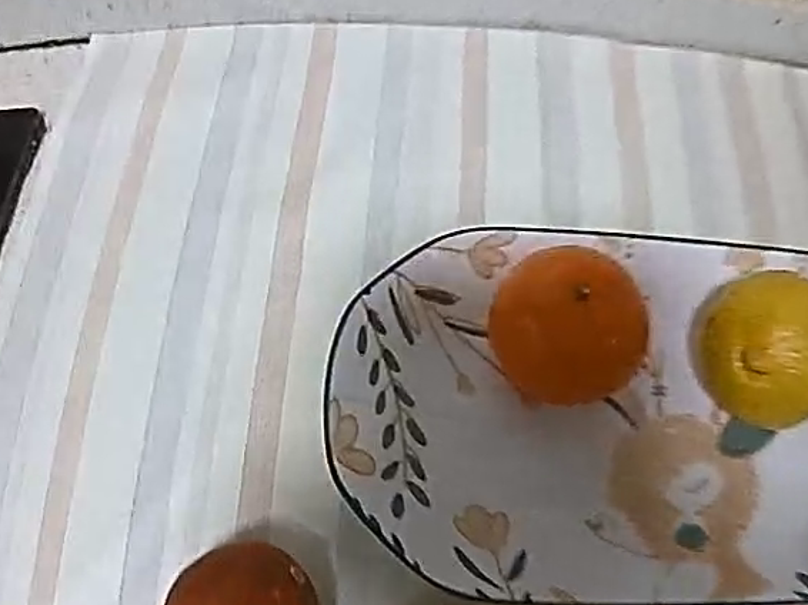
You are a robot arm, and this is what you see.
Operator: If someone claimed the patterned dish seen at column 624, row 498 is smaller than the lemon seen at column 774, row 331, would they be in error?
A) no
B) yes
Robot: B
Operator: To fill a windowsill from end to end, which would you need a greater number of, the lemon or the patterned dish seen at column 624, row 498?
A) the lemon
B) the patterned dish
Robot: A
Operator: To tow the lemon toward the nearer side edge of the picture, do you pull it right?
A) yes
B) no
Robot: A
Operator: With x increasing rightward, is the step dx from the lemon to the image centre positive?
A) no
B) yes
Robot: A
